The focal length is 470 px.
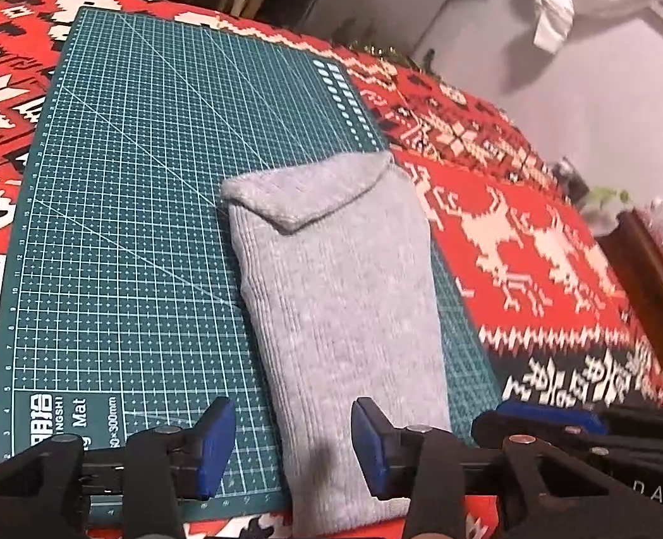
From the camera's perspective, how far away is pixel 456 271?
36.9 cm

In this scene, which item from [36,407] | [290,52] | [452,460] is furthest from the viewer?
[290,52]

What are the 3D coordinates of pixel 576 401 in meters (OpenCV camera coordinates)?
(0.208, 0.107, 0.348)

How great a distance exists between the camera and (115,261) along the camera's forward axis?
0.228 metres

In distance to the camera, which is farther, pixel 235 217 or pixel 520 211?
pixel 520 211

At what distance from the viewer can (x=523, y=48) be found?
1.465 metres

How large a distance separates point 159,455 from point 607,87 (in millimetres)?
1563

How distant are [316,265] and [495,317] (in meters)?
0.184

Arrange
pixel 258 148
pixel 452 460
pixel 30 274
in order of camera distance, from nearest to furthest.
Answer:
pixel 452 460 < pixel 30 274 < pixel 258 148

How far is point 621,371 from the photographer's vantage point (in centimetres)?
41.1

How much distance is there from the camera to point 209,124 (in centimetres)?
33.6

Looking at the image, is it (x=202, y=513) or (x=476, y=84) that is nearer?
(x=202, y=513)

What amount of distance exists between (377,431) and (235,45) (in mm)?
437

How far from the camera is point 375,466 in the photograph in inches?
4.19

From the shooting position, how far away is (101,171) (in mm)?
259

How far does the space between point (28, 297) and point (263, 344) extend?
11.8 centimetres

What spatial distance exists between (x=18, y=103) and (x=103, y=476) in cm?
29.6

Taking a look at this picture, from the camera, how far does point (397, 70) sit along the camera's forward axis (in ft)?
1.960

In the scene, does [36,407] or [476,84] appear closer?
[36,407]

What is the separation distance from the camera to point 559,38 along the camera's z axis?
1261 mm

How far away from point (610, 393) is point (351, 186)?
315 millimetres

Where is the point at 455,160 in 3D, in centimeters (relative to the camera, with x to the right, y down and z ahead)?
(13.6, -11.9, 49.4)

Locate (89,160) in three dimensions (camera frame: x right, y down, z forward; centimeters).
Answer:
(-14.8, -7.0, 26.0)
